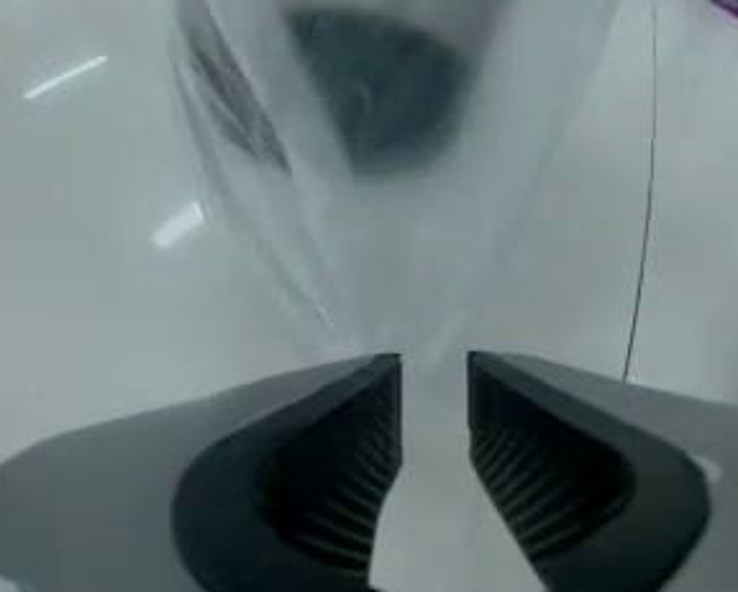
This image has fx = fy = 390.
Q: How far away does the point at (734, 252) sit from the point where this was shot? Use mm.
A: 233 mm.
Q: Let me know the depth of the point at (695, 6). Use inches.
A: 23.0 in.
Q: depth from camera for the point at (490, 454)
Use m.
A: 0.114 m.
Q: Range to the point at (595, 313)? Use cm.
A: 22.3 cm.
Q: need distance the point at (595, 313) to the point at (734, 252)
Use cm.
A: 15.5 cm.
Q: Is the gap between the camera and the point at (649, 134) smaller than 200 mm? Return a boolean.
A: False
